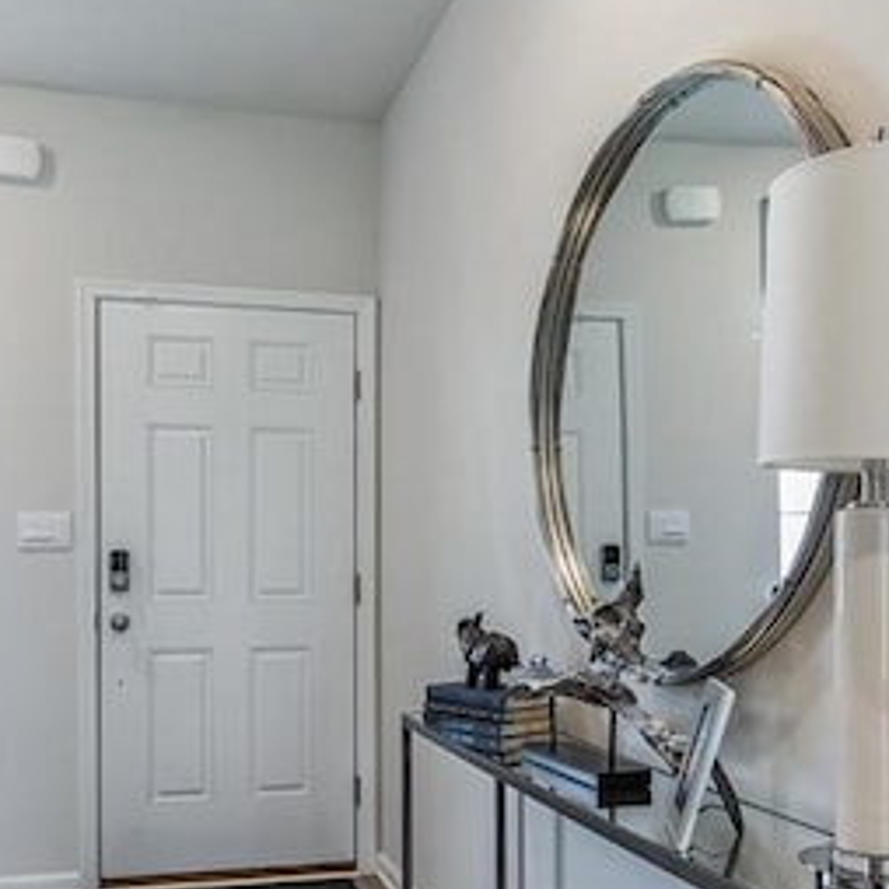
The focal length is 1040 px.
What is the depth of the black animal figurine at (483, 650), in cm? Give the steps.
Opposite edges: (480, 611), (480, 688)
True size ≈ 17.0 cm
Apparent size = 688 − 611 = 77 px
Distance = focal length × true size ÷ apparent size = 1040 × 17.0 ÷ 77 = 229.6 cm
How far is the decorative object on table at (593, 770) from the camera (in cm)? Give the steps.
Opposite edges: (522, 751), (652, 796)
True size ≈ 23.3 cm
Apparent size = √((652 − 522)² + (796 − 751)²) = 138 px
Distance = focal length × true size ÷ apparent size = 1040 × 23.3 ÷ 138 = 175.6 cm
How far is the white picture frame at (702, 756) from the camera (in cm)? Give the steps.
Opposite edges: (724, 682), (675, 851)
True size ≈ 24.2 cm
Apparent size = √((724 − 675)² + (851 − 682)²) = 176 px
Distance = focal length × true size ÷ apparent size = 1040 × 24.2 ÷ 176 = 143.0 cm
